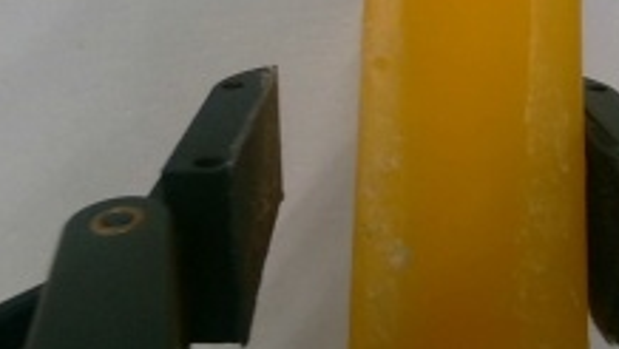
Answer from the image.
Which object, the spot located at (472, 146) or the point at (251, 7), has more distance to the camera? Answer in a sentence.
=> That would be the point at (251, 7).
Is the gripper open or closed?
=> It is open.
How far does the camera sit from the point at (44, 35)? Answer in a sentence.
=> It's roughly 155 mm from the lens.
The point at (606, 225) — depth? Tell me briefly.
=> Roughly 77 mm from the viewpoint.
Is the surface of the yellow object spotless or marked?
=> It is marked with pale, whitish scuffs or residue.
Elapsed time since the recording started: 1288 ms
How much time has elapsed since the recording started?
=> 1288 ms
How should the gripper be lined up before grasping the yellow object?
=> Center the yellow object between the two fingers, then close them gently on its sides.
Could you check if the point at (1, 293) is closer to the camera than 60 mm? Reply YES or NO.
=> NO
